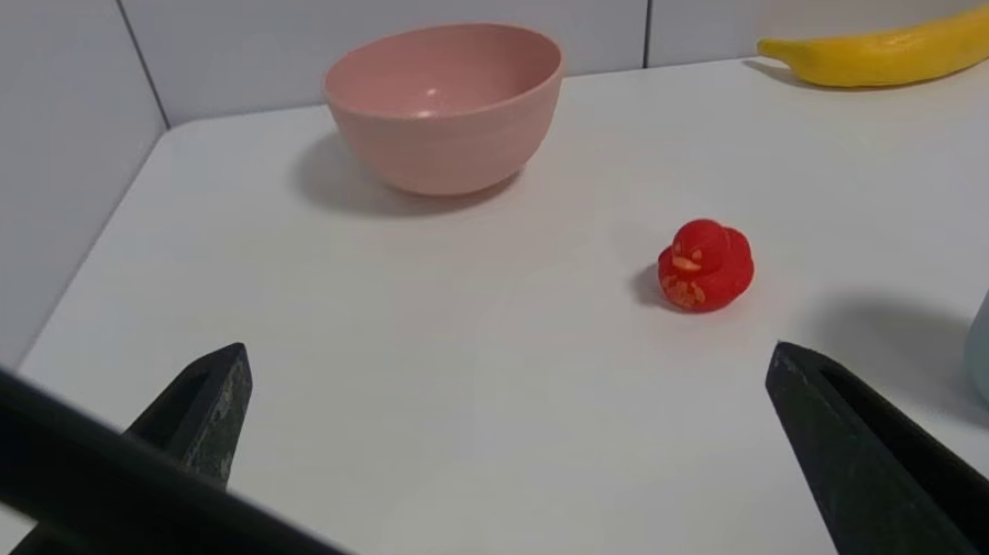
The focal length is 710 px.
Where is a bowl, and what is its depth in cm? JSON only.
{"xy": [440, 95], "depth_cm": 51.0}
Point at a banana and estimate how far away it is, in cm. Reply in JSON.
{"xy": [915, 54], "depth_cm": 48.2}
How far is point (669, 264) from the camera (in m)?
0.35
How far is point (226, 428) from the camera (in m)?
0.11
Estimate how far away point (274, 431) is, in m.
0.33
